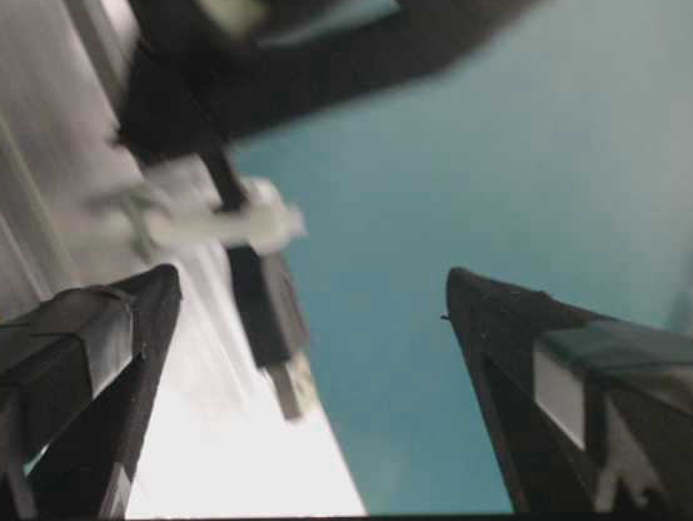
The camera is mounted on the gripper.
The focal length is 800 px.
Of the surface at x=19, y=39 and the surface at x=617, y=125, the camera is closer to the surface at x=19, y=39.
The z-distance from the camera to the plug at x=269, y=324 is 0.141 m.
Looking through the camera, the surface at x=146, y=173 is about 0.168 m away.
Relative to the camera, the surface at x=541, y=115 sits at a depth of 0.300 m.
